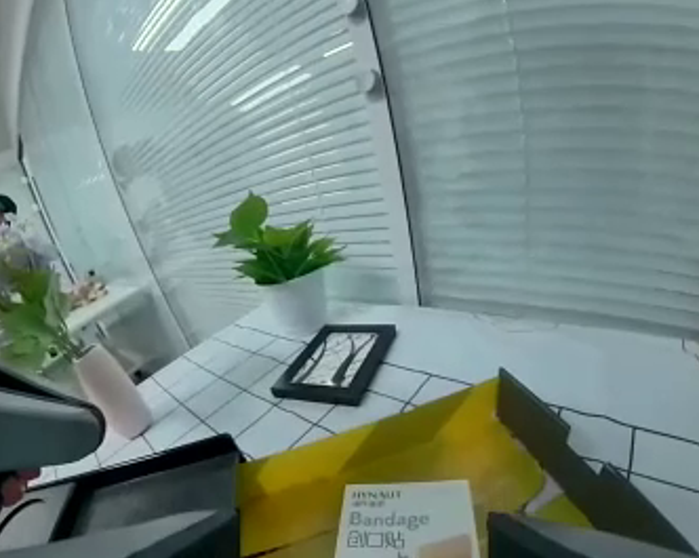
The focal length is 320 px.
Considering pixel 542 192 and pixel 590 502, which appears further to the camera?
pixel 542 192

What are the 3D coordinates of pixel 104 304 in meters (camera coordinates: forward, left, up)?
(1.356, 1.202, -0.067)

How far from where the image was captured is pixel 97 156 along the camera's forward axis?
108.5 cm

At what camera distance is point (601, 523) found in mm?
129

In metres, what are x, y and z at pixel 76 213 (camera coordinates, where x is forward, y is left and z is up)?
(1.625, 1.616, 0.478)

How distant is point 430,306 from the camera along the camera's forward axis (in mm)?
498

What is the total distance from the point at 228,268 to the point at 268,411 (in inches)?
23.26

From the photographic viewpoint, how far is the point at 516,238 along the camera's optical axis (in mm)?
399

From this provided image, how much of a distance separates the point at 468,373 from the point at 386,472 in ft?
0.496

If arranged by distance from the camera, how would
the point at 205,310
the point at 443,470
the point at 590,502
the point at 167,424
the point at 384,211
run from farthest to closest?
1. the point at 205,310
2. the point at 384,211
3. the point at 167,424
4. the point at 443,470
5. the point at 590,502

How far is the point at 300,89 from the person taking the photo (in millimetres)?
504

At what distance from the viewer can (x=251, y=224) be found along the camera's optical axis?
419mm

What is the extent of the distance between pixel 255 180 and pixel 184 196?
31.5cm

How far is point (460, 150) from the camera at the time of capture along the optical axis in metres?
0.403

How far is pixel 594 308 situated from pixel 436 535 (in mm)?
366

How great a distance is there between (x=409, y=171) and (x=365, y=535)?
1.430 ft

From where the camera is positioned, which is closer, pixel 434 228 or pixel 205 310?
pixel 434 228

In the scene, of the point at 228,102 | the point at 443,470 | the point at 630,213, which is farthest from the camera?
the point at 228,102

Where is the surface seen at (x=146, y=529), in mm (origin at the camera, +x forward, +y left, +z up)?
(50, 47, -53)

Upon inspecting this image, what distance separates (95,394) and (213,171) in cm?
55.6

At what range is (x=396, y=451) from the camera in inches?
9.16

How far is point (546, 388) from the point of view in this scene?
270 mm

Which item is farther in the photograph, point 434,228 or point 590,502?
point 434,228
